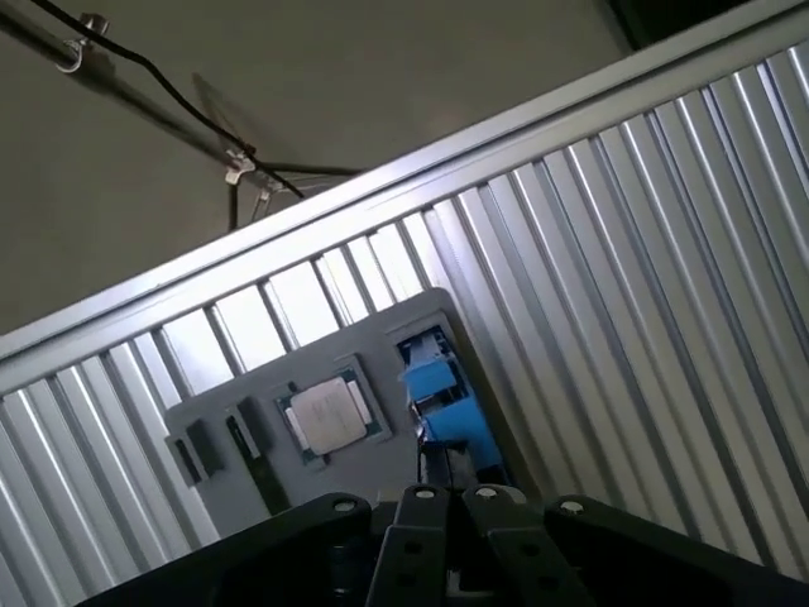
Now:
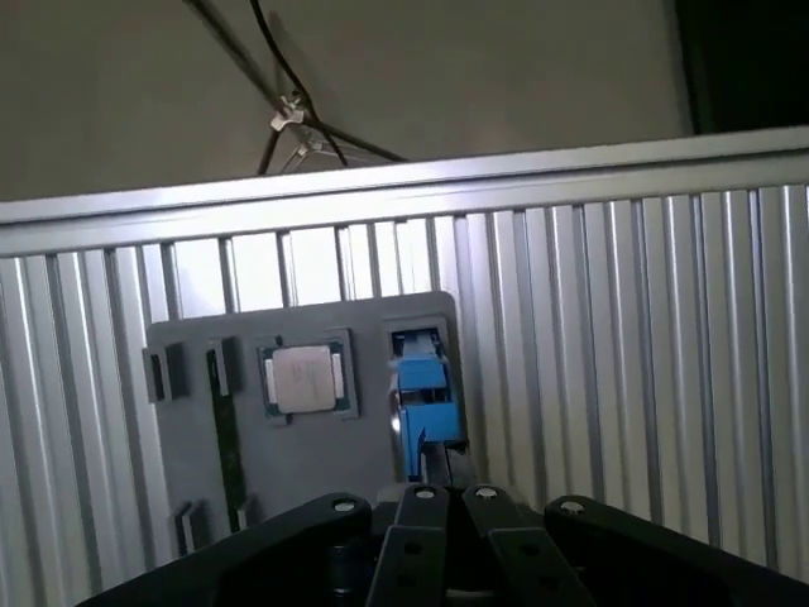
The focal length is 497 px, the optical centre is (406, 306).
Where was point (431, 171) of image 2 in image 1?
[386, 175]
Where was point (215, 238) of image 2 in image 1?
[200, 308]
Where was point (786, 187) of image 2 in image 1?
[736, 74]
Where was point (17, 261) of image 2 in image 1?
[20, 392]
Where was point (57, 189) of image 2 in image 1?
[47, 307]
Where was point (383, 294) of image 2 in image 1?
[378, 308]
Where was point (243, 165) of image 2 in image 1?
[213, 226]
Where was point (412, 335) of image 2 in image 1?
[417, 340]
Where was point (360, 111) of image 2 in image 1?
[308, 139]
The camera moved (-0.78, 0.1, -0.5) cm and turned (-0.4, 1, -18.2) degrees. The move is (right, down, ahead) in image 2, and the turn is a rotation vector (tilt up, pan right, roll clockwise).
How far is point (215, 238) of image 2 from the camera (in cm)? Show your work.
In image 1: (200, 308)
Lens distortion: small
Corrected for the turn = (200, 308) rotated by (0.4, -1, 18.2) degrees = (200, 238)
Shift in x = 200 - 215 = -15 px
Pixels from centre = 200 - 406 = -206 px
Depth = (focal length * move right - pixels from centre * move ahead) / shift = (497 * (-0.78) - (-206) * (-0.5)) / (-15) = (-387.66 - 103) / (-15) = -490.66 / (-15) = 32.7 cm
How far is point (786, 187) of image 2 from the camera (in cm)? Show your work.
In image 1: (736, 74)
Lens distortion: small
Corrected for the turn = (736, 74) rotated by (0.4, -1, 18.2) degrees = (780, 185)
Shift in x = 780 - 786 = -6 px, too small to triangulate
Depth by eye ≈ 33.4 cm
